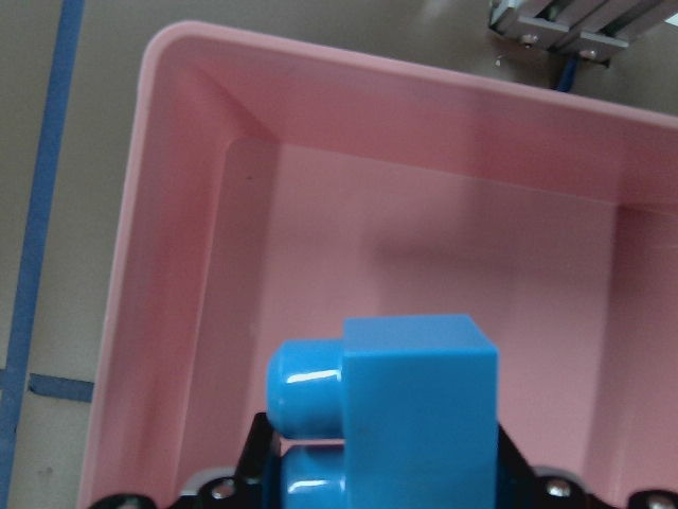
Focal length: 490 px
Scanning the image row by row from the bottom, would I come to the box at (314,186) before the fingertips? no
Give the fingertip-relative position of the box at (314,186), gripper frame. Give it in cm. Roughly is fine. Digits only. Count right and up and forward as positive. -3, +8, +10
